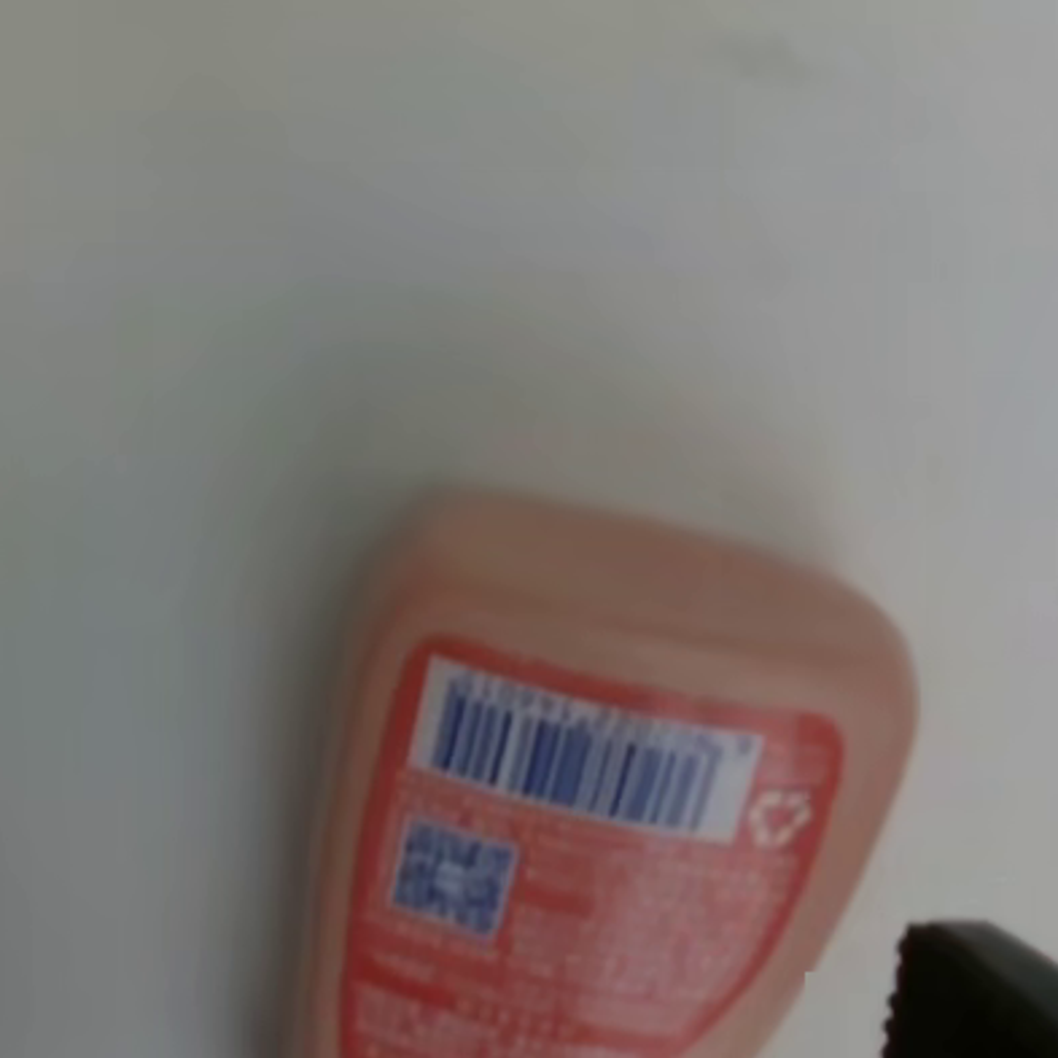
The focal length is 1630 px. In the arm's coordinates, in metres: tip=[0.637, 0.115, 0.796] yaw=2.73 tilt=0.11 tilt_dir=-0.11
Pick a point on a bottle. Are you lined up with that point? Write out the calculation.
Bottle: pixel (585, 881)
Where the gripper would land: (382, 689)
Offset right in the image ≈ 0.021 m
Offset up in the image ≈ -0.015 m
Image right, in the arm's axes = (cos(yaw), sin(yaw)) = (cos(2.73), sin(2.73)) = (-0.916, 0.400)
Image up, in the arm's axes = (-sin(yaw), cos(yaw)) = (-0.400, -0.916)
Move = offset right × image right + offset up × image up = 0.021 × (-0.916, 0.400) + (-0.015) × (-0.400, -0.916) = (-0.013, 0.022) m
Target = tip + move = (0.637, 0.115) + (-0.013, 0.022) = (0.624, 0.137) m
Distance to move = √((-0.013)² + 0.022²) = 0.026 m
Lined up (within 0.02 m)? 0.026 ≥ 0.02, so no
